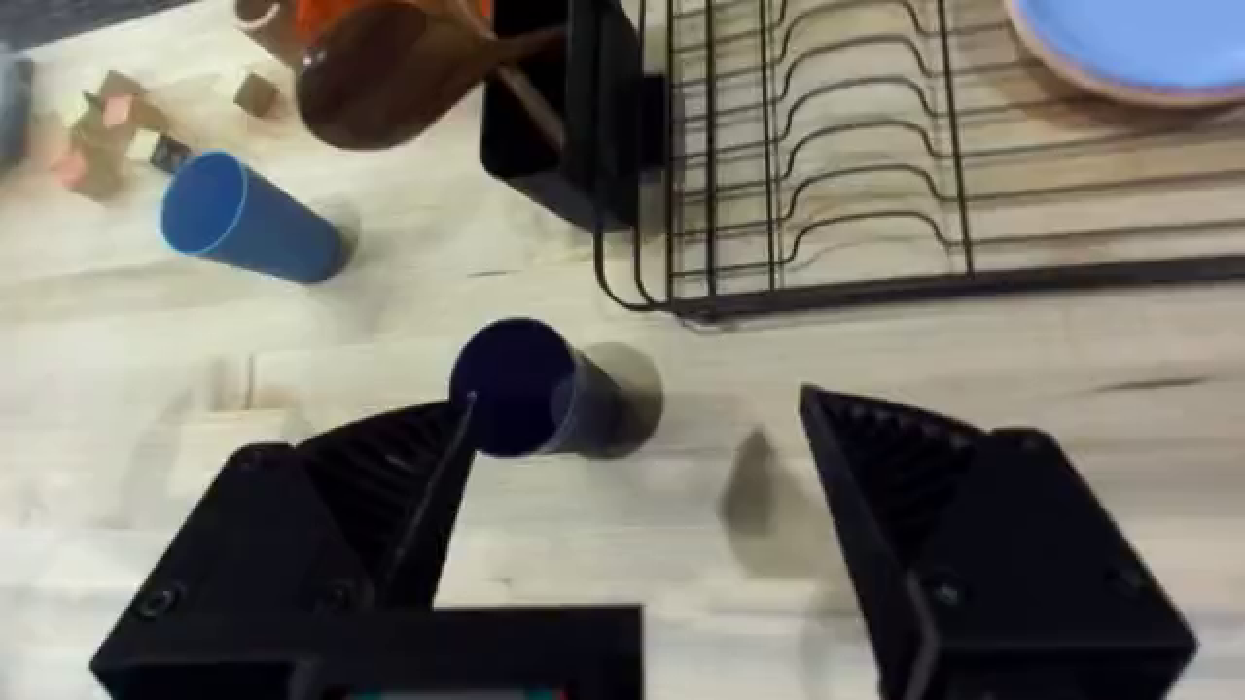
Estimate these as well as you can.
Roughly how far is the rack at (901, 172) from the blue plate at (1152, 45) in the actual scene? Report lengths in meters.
0.135 meters
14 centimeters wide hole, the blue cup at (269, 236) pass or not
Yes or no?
Yes
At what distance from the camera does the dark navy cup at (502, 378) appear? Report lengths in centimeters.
39.1 centimeters
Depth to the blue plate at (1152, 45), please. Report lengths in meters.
0.373 meters
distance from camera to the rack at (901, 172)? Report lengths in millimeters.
434 millimeters
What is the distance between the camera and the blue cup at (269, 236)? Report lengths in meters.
0.498 meters
